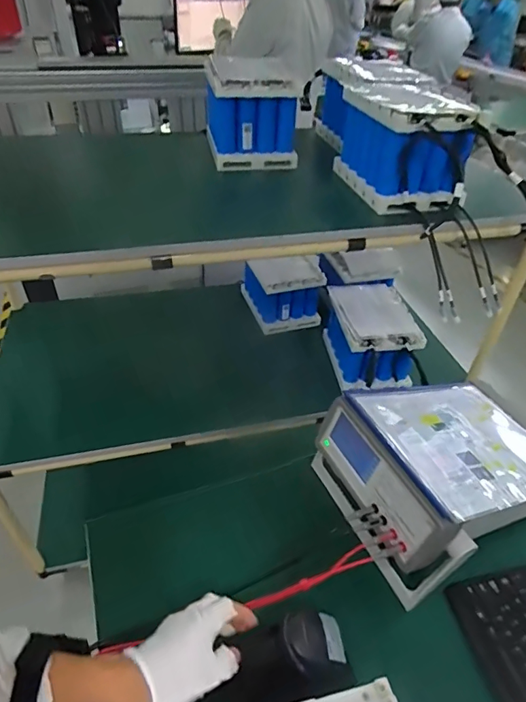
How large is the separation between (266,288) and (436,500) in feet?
2.41

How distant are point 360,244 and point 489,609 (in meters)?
0.58

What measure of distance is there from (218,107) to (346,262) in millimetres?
527

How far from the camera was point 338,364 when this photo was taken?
1137 millimetres

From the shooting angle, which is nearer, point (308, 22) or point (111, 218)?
point (111, 218)

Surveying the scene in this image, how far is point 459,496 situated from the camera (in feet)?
1.83

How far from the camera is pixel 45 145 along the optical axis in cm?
107.5

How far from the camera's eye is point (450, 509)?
53.6cm

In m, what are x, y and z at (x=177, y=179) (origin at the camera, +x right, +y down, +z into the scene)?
(-0.234, -0.467, 1.242)

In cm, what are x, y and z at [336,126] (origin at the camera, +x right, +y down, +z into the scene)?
(16.9, -51.5, 104.8)

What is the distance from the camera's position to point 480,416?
0.73 meters

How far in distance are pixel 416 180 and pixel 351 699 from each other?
0.76m

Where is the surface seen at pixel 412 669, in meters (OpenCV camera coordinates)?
(0.197, 0.418, 0.601)

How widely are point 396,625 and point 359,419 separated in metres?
0.29

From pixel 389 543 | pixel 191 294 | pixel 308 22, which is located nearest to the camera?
pixel 389 543

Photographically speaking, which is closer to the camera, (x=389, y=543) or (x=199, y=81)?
(x=389, y=543)

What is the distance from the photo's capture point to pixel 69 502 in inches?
48.74

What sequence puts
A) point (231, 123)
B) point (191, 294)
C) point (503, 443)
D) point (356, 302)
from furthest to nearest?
point (191, 294) > point (356, 302) > point (231, 123) > point (503, 443)

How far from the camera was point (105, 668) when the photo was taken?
1.323ft

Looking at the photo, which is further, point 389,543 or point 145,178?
point 145,178

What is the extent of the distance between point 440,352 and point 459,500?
1.754 feet

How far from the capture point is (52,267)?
68.6cm

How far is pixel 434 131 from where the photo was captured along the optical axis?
2.378 feet
